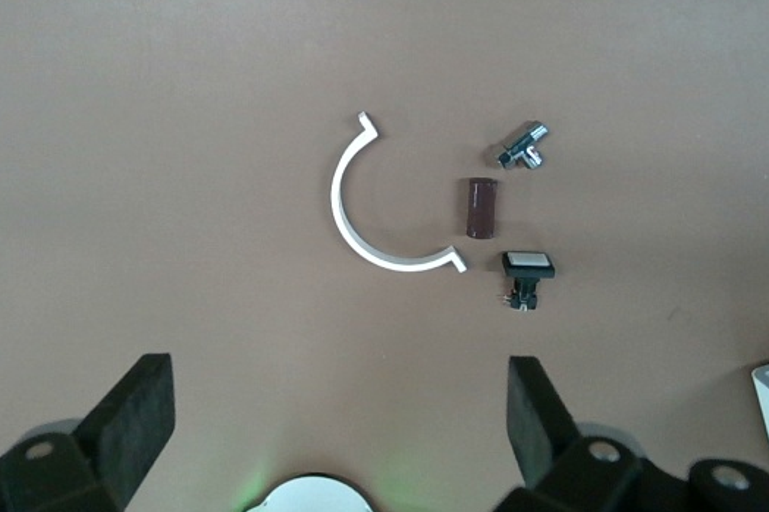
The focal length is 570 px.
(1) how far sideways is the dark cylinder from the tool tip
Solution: right by 11.9 cm
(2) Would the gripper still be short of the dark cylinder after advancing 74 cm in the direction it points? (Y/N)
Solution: N
